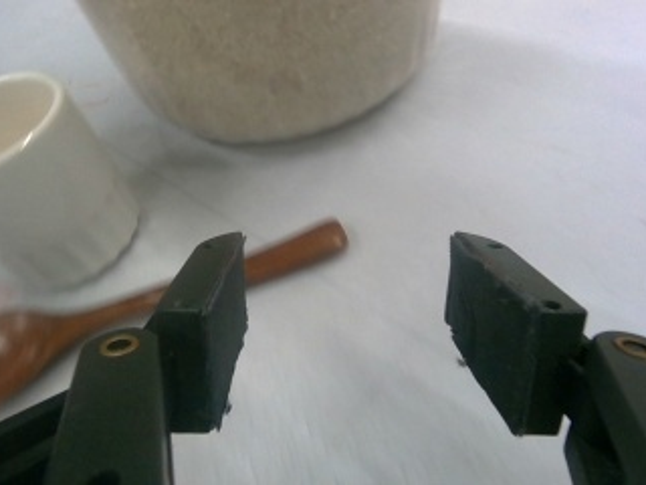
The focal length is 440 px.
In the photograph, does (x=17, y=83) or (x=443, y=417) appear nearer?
(x=443, y=417)

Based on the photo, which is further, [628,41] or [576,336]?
[628,41]

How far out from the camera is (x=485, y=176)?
0.193 meters

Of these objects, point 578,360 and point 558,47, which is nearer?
point 578,360

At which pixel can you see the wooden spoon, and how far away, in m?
(83, 322), 0.172 m

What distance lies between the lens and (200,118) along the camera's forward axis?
196mm

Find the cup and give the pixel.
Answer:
(13,172)

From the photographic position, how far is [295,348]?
0.517 ft

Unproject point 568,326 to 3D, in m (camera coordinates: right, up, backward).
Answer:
(0.039, -0.013, -0.071)

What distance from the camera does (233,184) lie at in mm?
212

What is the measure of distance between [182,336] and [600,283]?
14.8cm

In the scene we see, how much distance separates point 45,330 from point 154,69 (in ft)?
0.375

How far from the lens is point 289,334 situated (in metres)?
0.161

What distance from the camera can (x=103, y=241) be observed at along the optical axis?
0.180 metres

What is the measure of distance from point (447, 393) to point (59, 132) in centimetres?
15.8

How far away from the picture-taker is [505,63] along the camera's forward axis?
9.33 inches

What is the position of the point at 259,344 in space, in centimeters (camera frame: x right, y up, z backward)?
(-2.3, -3.7, -16.1)

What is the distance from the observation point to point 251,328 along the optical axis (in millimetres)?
165

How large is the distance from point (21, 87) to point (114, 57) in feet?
0.148
